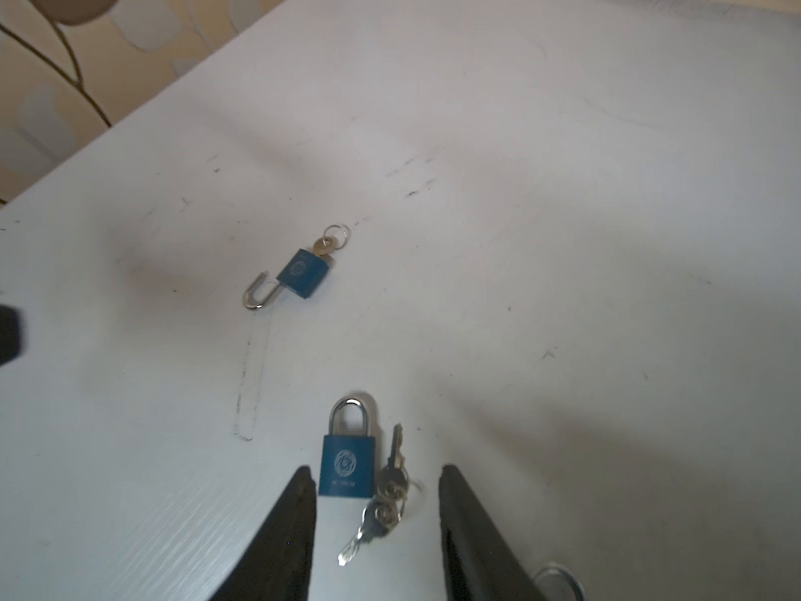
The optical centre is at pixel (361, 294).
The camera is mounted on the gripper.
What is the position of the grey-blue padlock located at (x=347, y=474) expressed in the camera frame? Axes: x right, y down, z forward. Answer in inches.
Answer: (-0.6, 3.1, 6.1)
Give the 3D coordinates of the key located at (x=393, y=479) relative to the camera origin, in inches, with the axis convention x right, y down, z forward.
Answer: (0.3, 3.2, 6.2)
